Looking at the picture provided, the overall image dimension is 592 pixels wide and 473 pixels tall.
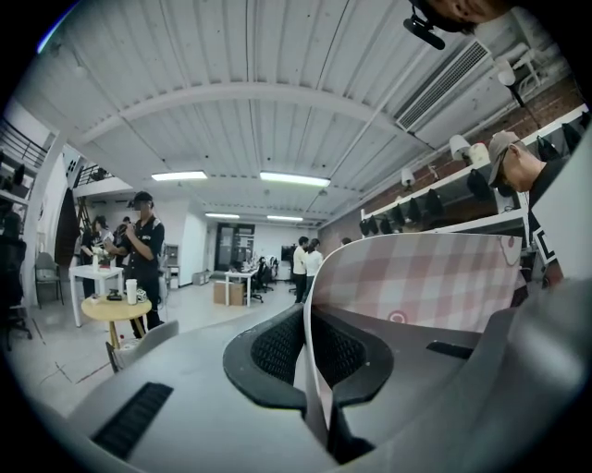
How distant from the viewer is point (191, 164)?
7.302 ft

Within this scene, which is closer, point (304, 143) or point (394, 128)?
point (394, 128)

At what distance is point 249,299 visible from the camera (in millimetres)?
2813

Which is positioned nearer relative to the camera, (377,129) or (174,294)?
(377,129)

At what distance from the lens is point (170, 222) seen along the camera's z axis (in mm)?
3489

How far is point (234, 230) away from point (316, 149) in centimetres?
477.1

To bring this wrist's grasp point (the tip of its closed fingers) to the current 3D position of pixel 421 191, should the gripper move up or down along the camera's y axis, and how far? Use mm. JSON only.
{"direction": "up", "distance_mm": 497}

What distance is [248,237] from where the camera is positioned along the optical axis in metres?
5.556

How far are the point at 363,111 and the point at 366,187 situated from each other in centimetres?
222.1

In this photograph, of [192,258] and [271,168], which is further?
[192,258]

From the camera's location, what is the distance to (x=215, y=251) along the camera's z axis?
5513mm

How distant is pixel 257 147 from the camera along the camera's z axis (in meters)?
1.991

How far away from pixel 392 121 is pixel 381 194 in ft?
5.256

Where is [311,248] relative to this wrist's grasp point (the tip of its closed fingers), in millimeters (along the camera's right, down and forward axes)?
(218, 204, 2483)

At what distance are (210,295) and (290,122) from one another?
166.46 inches

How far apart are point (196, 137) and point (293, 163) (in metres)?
1.689

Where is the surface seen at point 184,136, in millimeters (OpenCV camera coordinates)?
(-1765, -1530, 1517)

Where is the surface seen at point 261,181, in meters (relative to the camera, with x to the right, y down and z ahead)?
(-0.873, -1.243, 3.049)

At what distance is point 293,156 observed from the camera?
2.233m

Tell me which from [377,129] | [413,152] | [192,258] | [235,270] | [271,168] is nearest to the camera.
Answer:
[377,129]

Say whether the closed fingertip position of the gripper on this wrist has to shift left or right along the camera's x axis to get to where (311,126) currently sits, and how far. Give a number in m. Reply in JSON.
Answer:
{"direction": "right", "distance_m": 0.154}

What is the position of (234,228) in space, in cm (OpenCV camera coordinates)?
(-271.8, -27.8, 556.5)

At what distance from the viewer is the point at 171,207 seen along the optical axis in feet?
11.643

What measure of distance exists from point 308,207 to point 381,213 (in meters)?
3.053

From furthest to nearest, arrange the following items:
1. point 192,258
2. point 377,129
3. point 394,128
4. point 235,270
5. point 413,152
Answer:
1. point 192,258
2. point 235,270
3. point 413,152
4. point 377,129
5. point 394,128

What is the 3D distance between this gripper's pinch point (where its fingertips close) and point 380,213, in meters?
2.070

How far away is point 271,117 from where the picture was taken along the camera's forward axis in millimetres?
1465
